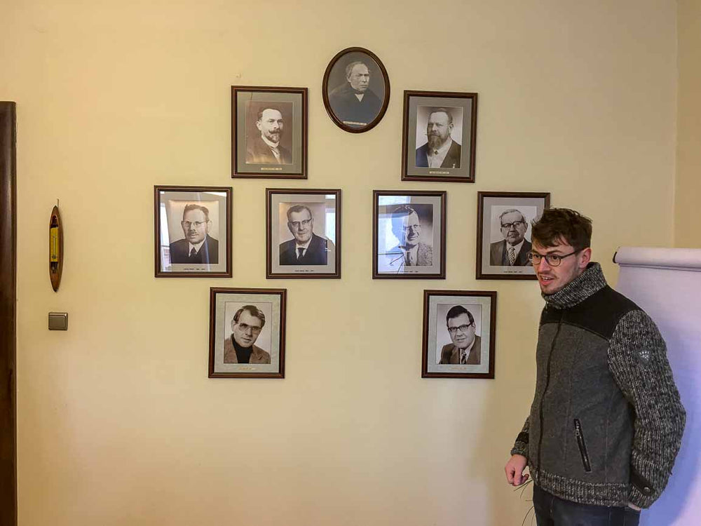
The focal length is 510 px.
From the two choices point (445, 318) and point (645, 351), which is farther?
point (445, 318)

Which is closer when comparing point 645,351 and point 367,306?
point 645,351

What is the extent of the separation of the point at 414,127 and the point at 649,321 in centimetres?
117

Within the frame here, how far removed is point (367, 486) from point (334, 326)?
0.69 meters

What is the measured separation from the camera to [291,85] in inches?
82.9

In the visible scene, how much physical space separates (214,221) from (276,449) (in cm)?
98

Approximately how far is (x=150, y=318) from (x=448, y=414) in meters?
1.31

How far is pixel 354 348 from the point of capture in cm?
215

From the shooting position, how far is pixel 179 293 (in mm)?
2105

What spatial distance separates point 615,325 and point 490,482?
110cm

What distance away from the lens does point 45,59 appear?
80.7 inches

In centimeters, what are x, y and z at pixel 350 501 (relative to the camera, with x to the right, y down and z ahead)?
(0, 100, 215)

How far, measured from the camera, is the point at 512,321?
219 centimetres

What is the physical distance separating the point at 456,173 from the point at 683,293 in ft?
3.10

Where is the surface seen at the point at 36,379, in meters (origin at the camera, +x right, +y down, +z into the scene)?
(-1.28, 0.47, 2.09)

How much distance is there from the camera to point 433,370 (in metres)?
2.16

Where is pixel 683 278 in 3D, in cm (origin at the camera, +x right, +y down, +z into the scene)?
(102, 5, 156)

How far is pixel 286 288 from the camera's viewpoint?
2125mm

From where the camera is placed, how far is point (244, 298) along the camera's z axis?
2.11 metres

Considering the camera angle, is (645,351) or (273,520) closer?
(645,351)

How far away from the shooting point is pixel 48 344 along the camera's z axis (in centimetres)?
209
